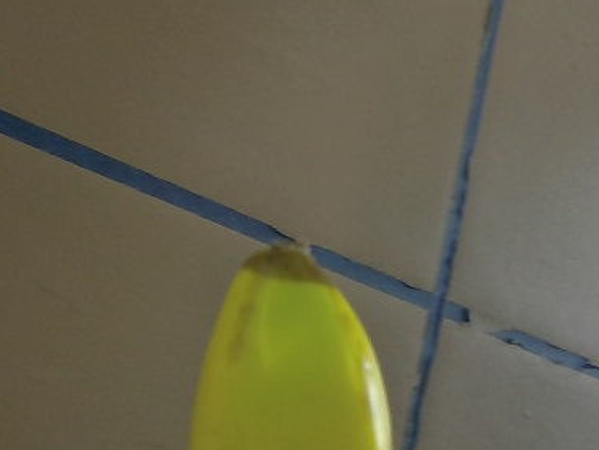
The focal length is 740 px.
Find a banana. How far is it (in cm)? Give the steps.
Pixel: (290, 446)
Opposite edges: (195, 409), (387, 409)
Span in the image = 387 - 195 = 192 px
Real span ≈ 3.6 cm
Distance = focal length · real span / span in the image = 740 · 3.6 / 192 = 13.9 cm
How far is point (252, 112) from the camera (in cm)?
38.4
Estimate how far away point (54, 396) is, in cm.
32.9
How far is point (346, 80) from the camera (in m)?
0.412
